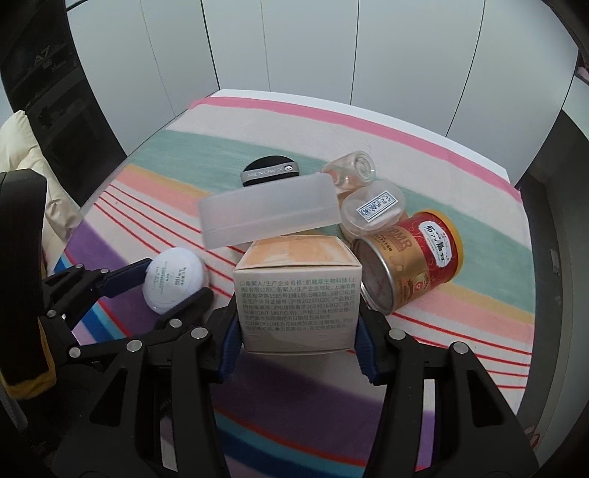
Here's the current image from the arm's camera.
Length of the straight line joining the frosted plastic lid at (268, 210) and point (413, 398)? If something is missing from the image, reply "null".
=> ~10.1 cm.
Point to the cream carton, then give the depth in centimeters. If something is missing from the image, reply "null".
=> (296, 294), 8.7 cm
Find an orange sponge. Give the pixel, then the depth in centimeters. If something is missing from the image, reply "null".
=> null
